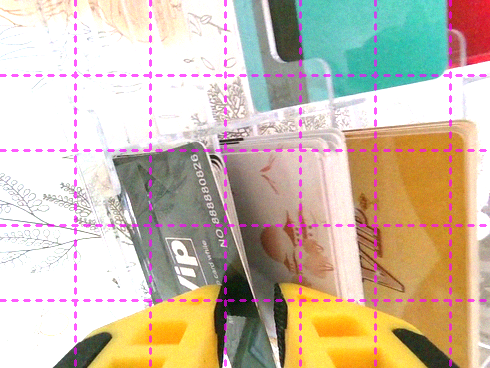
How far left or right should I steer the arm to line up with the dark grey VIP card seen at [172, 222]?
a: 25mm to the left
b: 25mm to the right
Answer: a
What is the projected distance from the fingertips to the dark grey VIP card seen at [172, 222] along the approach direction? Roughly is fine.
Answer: 13mm
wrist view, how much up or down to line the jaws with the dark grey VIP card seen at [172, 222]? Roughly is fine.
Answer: 20mm up
